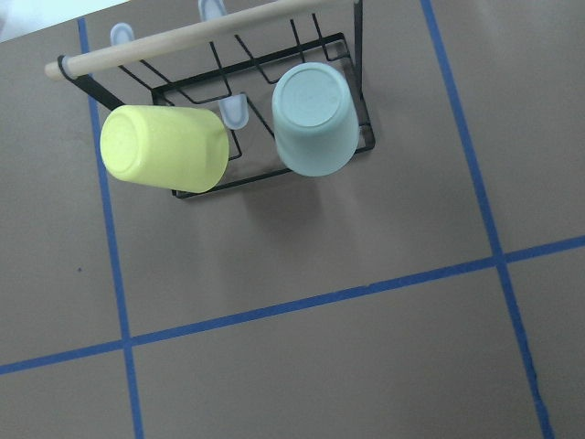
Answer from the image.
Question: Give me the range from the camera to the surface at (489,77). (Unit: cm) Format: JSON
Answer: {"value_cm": 44.9}

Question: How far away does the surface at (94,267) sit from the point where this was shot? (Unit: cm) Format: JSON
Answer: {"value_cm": 48.5}

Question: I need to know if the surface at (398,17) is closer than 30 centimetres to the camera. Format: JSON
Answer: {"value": false}

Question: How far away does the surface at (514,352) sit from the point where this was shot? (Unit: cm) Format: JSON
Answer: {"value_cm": 41.4}

